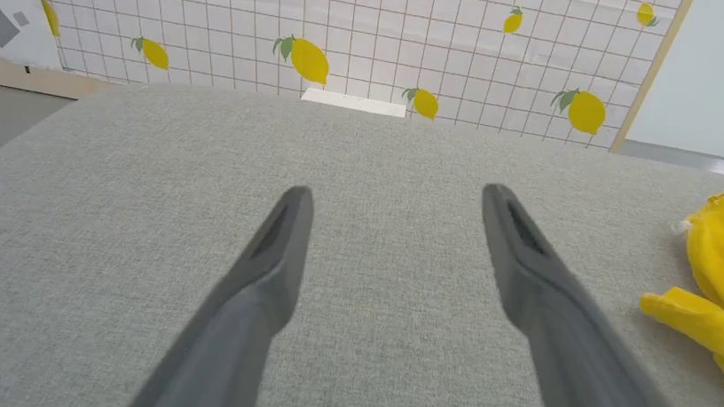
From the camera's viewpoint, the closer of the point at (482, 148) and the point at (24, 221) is the point at (24, 221).
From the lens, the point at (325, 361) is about 19.6 centimetres away.
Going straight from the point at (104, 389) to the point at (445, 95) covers 80.4 centimetres.
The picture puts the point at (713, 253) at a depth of 24.3 centimetres.
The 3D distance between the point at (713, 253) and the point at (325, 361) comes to 23.1 centimetres.
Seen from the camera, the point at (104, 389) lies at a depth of 18.1 centimetres.
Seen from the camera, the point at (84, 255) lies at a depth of 23.3 centimetres.
